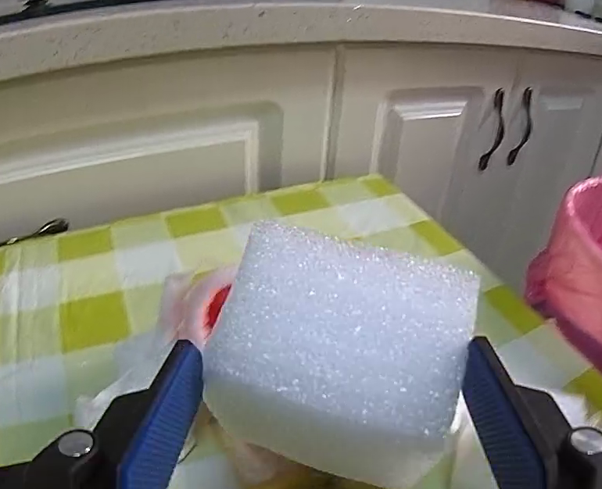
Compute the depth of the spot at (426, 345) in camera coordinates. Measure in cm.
11.3

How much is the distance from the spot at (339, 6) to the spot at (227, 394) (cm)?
41.5

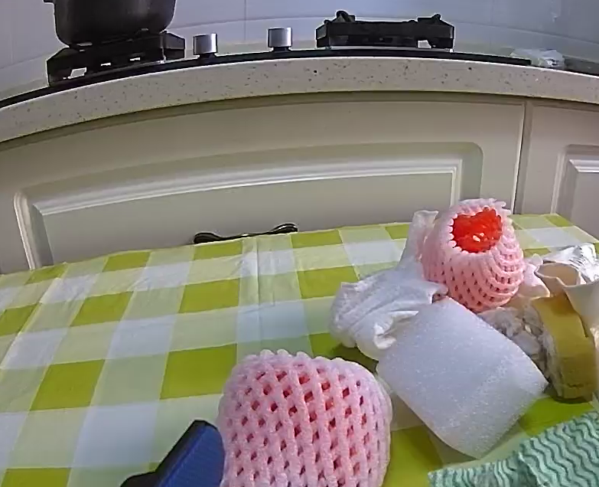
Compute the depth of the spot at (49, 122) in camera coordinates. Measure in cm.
48.8

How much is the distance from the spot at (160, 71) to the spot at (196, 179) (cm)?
13.9

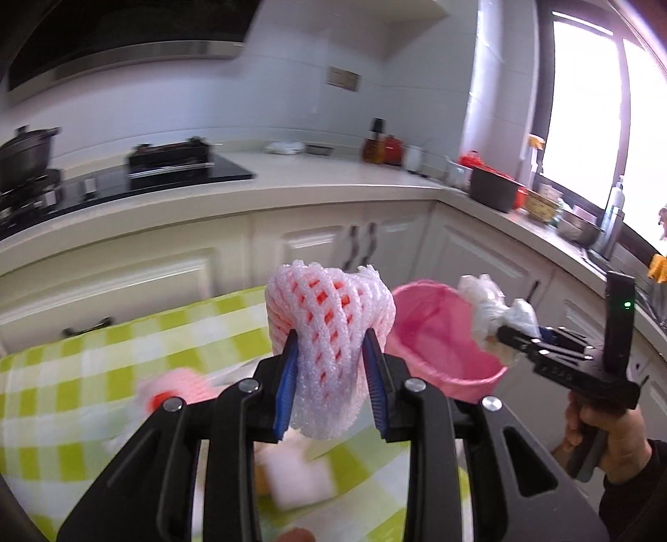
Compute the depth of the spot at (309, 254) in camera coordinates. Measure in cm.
58.1

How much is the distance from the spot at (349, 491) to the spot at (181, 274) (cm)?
43.0

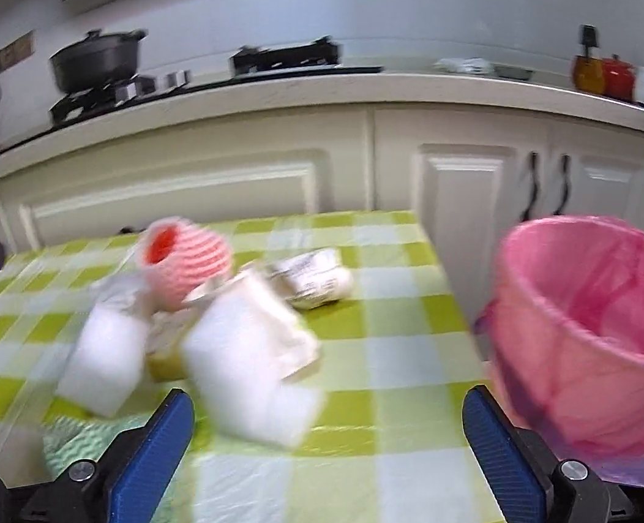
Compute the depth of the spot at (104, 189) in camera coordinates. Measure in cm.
56.8

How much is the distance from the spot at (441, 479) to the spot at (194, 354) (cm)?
16.5

